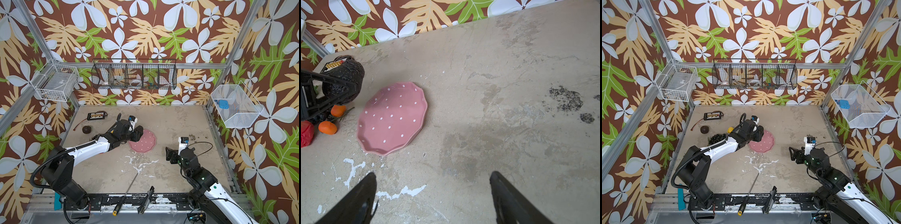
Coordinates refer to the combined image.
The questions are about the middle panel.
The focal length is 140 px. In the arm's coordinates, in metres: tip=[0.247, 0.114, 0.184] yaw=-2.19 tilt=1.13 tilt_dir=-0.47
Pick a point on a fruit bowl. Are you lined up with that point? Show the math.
Fruit bowl: at (391, 118)
Where the gripper would land, going straight down: (462, 197)
Offset right in the image ≈ -0.156 m
Offset up in the image ≈ 0.162 m
Image right, in the arm's axes = (cos(yaw), sin(yaw)) = (cos(-2.19), sin(-2.19)) = (-0.580, -0.814)
Image up, in the arm's axes = (-sin(yaw), cos(yaw)) = (0.814, -0.580)
Move = offset right * image right + offset up * image up = -0.156 * (-0.580, -0.814) + 0.162 * (0.814, -0.580) = (0.222, 0.033) m
Goal = tip + move = (0.247, 0.114) + (0.222, 0.033) = (0.469, 0.147) m
Distance to move = sqrt(0.222^2 + 0.033^2) = 0.224 m
Lined up (within 0.02 m)? 0.224 >= 0.02, so no
